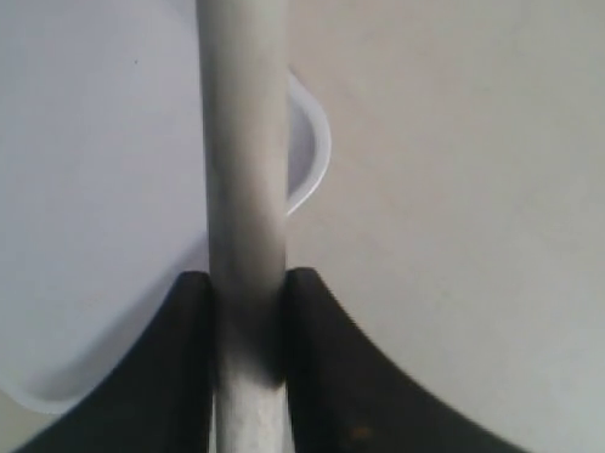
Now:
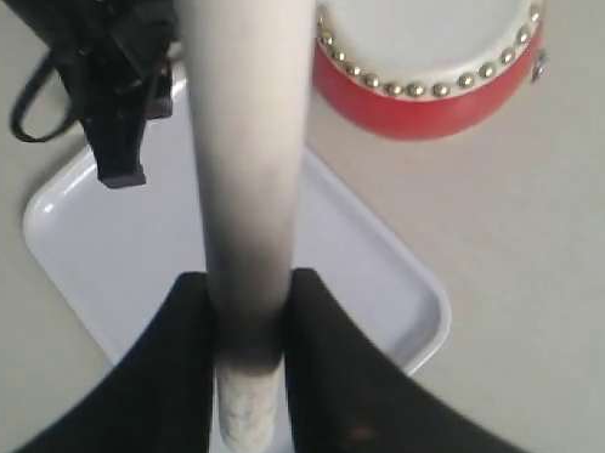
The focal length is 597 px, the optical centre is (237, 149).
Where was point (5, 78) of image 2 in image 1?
out of view
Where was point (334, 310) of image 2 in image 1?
on the gripper
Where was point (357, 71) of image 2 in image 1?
out of view
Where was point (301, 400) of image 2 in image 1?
on the gripper
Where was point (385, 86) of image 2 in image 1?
out of view
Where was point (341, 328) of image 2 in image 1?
on the gripper
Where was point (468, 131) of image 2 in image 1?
out of view
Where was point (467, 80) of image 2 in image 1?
out of view
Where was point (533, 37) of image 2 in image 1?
out of view
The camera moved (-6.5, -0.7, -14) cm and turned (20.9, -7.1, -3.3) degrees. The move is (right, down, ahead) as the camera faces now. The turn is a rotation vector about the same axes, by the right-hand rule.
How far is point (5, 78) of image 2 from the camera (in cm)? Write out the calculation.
In image 1: out of view, so can't triangulate
Depth by eye ≈ 47.8 cm
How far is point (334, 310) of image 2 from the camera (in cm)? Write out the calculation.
In image 1: it moves with the camera, so can't triangulate
Depth by eye ≈ 9.8 cm
